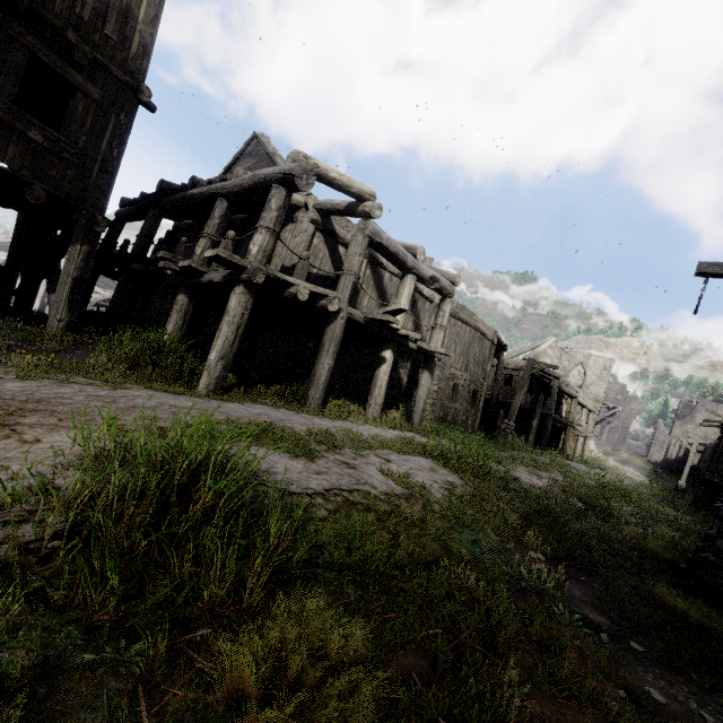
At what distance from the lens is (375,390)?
32.9 ft

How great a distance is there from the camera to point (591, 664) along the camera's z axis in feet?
8.54

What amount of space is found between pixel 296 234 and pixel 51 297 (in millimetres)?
5871

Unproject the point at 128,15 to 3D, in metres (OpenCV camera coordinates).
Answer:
(-4.62, -6.86, 7.16)

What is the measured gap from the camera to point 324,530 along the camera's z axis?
2795mm

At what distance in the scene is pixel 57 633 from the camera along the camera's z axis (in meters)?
1.51

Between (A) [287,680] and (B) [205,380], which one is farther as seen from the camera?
(B) [205,380]

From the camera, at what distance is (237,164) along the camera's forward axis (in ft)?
46.5

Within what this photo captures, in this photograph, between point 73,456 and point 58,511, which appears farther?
point 73,456

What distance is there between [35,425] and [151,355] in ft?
14.0

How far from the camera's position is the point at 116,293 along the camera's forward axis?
36.2 ft

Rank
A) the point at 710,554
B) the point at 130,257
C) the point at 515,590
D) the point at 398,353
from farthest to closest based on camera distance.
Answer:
the point at 398,353, the point at 130,257, the point at 710,554, the point at 515,590

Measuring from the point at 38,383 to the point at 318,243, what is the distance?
7.89 metres

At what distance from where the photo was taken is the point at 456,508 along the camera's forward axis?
13.8 ft

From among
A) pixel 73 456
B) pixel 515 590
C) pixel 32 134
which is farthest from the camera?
pixel 32 134

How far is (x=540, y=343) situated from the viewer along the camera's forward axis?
29531 millimetres

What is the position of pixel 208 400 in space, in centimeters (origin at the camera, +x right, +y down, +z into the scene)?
(-229, 58, 540)

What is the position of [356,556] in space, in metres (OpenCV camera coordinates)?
(-0.04, 1.41, 2.62)

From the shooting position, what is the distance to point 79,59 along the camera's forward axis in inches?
264

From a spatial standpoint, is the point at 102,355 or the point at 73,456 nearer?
the point at 73,456

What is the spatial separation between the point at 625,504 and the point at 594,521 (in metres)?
5.05

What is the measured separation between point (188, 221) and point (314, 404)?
38.5ft

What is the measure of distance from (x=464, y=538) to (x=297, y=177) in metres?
6.65
